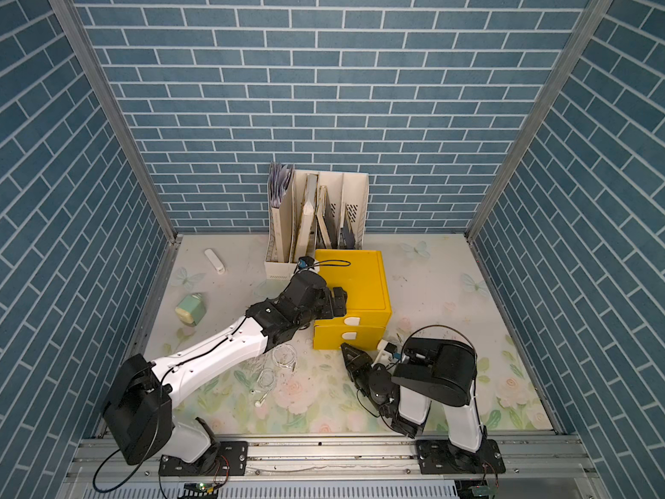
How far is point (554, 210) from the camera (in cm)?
85.6
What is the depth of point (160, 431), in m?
0.43
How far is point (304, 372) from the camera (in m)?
0.89
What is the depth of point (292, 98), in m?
0.88
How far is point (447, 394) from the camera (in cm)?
49.9
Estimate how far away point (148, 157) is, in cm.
101.6
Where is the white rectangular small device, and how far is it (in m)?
(219, 268), 1.095 m
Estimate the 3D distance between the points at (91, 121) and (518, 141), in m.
1.21
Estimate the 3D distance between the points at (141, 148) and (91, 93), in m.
0.19
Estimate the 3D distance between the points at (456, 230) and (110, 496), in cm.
135.3
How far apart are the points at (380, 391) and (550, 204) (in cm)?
69.7
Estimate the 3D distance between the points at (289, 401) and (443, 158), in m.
0.89
